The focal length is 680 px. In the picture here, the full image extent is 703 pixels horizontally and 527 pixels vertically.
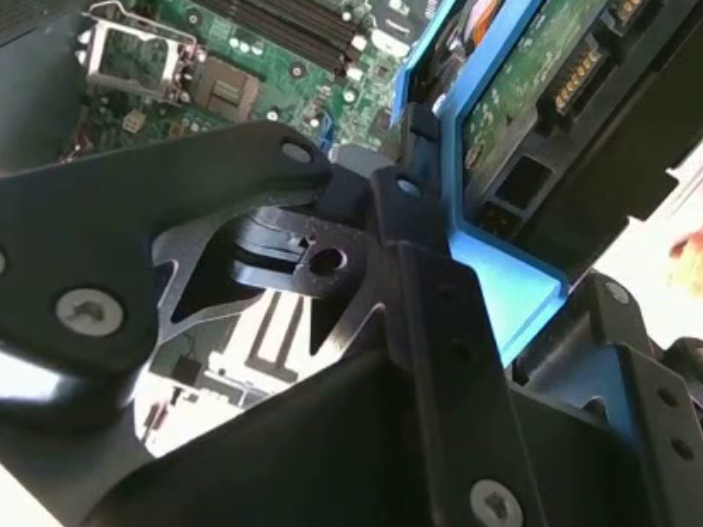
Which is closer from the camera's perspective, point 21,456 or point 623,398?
point 21,456

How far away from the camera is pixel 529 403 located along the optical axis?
0.289ft

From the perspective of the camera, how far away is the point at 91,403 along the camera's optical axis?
0.226ft

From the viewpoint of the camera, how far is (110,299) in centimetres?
7.4

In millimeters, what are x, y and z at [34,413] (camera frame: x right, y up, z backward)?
(-30, -14, -68)

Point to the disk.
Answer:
(599,11)

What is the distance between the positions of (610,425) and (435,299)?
0.03 metres

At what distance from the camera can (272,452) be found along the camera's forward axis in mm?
68

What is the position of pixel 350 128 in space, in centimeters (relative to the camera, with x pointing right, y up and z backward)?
(0.0, 9.6, -47.9)

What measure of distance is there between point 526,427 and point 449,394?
0.65 inches

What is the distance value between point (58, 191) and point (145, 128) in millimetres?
449

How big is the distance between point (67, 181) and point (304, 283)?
1.81 inches

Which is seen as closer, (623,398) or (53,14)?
(623,398)

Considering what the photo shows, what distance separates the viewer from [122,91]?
0.48 metres

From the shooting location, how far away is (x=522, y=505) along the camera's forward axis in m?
0.07

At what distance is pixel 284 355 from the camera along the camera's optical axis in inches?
19.64

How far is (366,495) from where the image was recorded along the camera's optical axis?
0.07m

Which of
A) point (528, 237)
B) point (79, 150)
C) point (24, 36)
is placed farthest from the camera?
point (79, 150)
